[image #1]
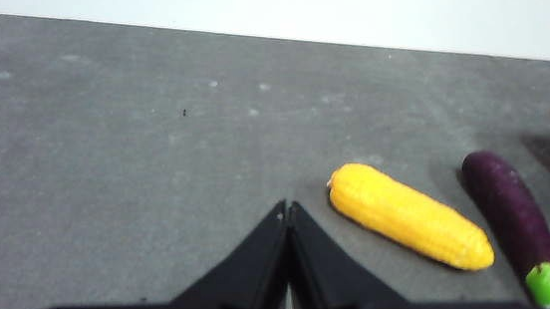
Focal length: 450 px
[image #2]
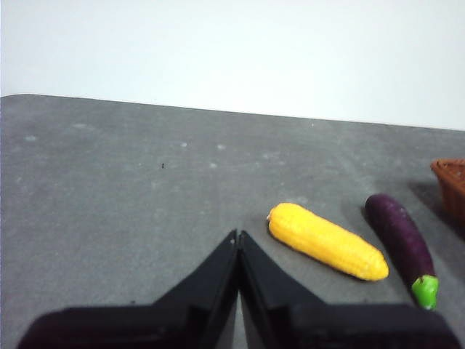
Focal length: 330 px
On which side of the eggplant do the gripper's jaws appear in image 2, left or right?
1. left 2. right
1.
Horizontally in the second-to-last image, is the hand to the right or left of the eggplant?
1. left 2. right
1.
